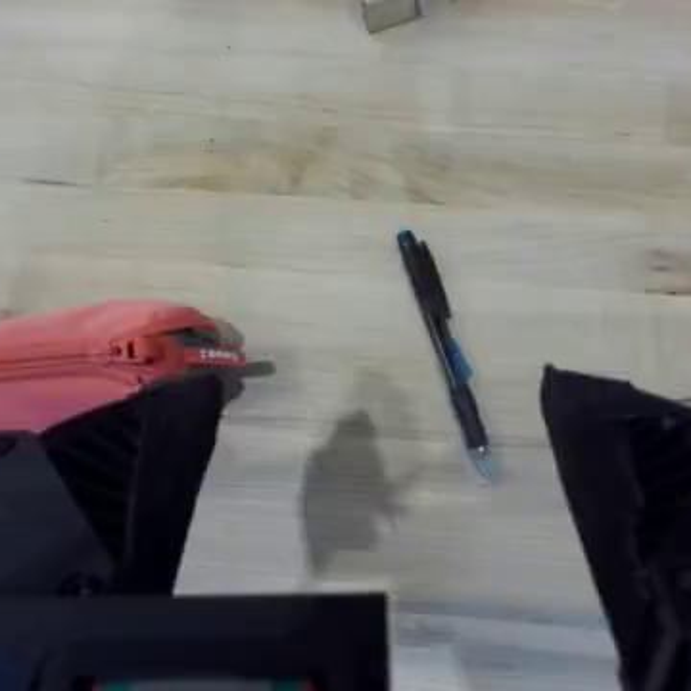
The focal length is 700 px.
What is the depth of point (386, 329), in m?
0.395
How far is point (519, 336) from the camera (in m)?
0.391
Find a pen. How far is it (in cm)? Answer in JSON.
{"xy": [417, 258], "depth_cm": 39.4}
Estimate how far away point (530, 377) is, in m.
0.386
